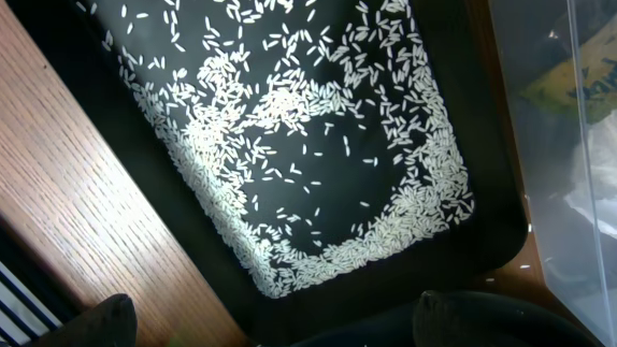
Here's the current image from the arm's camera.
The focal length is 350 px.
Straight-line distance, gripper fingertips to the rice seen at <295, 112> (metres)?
0.141
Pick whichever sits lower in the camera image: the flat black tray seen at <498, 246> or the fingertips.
the fingertips
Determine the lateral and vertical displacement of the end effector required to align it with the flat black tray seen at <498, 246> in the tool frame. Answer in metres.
0.137 right, 0.055 down
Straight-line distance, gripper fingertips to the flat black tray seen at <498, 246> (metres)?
0.182
